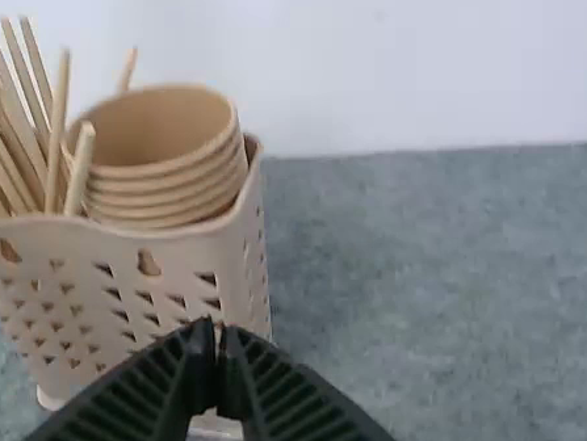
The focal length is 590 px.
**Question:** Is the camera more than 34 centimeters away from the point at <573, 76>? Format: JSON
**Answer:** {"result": true}

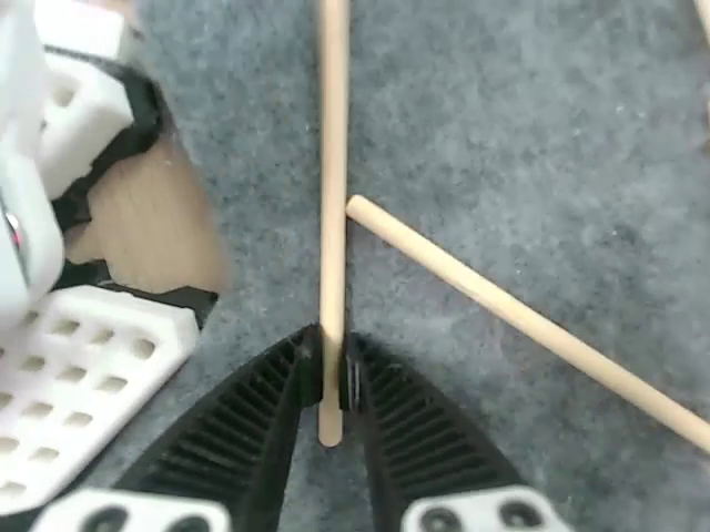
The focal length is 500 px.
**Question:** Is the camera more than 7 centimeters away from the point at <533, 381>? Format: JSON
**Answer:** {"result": true}

